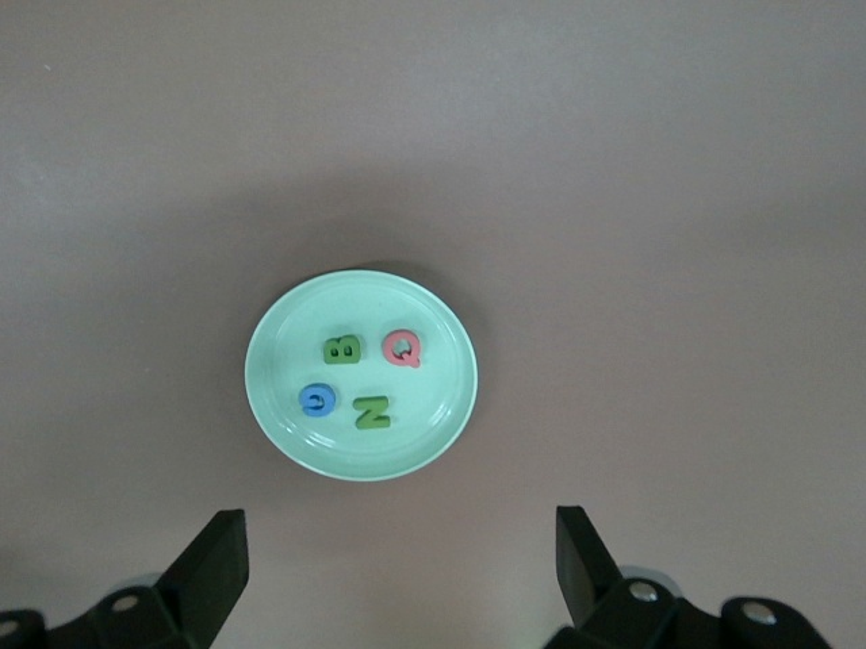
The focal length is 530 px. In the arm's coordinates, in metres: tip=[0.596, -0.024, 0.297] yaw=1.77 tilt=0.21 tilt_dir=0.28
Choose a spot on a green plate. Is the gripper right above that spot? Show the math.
Green plate: pixel (361, 368)
Where the gripper would land: (412, 290)
Gap right in the image ≈ -0.047 m
Gap up in the image ≈ -0.076 m
Image right, in the arm's axes = (cos(yaw), sin(yaw)) = (cos(1.77), sin(1.77)) = (-0.198, 0.980)
Image up, in the arm's axes = (-sin(yaw), cos(yaw)) = (-0.980, -0.198)
Move = gap right · image right + gap up · image up = -0.047 · (-0.198, 0.980) + (-0.076) · (-0.980, -0.198) = (0.084, -0.031) m
Target = tip + move = (0.596, -0.024) + (0.084, -0.031) = (0.680, -0.055) m
Distance to move = √(0.084² + (-0.031)²) = 0.090 m
Lined up (within 0.02 m)? 0.090 ≥ 0.02, so no
